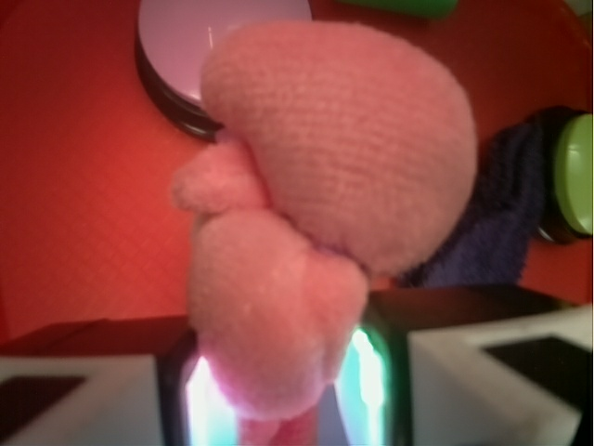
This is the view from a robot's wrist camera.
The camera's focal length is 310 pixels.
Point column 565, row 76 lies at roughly 181 mm from the camera.
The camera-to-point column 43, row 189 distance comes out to 143 mm.
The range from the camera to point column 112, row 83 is 144 mm.
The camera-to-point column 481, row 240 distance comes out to 152 mm.
